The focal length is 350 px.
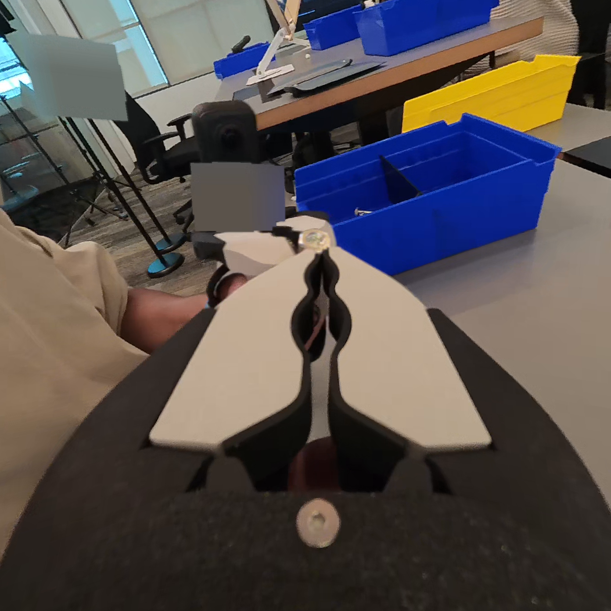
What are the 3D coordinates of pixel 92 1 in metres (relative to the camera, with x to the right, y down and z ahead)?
(-2.365, -3.408, 3.803)

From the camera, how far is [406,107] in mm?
640

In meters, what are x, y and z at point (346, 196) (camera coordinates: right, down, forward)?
(0.068, -0.181, 0.563)

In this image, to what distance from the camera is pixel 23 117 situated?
3.660m

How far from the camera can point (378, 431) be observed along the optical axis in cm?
6.7

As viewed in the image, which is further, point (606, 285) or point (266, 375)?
point (606, 285)

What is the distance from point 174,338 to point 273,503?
0.048m

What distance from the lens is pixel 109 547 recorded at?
5.1 cm

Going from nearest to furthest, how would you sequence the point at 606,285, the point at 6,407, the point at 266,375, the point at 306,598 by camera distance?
the point at 306,598 < the point at 266,375 < the point at 6,407 < the point at 606,285

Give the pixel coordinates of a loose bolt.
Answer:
(362, 211)

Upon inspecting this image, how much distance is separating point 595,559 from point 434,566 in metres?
0.024

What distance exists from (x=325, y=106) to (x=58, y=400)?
685 mm

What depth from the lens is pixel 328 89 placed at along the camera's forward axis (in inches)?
27.30

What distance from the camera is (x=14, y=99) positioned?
3.611 meters

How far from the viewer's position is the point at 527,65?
63.1 cm

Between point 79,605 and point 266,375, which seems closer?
point 79,605

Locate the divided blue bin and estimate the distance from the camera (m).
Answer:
(440, 221), 0.391 m

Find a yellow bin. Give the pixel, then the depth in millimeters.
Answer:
[494,94], 560 millimeters

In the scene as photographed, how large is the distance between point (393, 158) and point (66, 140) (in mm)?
4560

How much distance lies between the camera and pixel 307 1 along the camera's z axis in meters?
3.048

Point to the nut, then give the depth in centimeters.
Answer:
(314,239), 14.9 centimeters
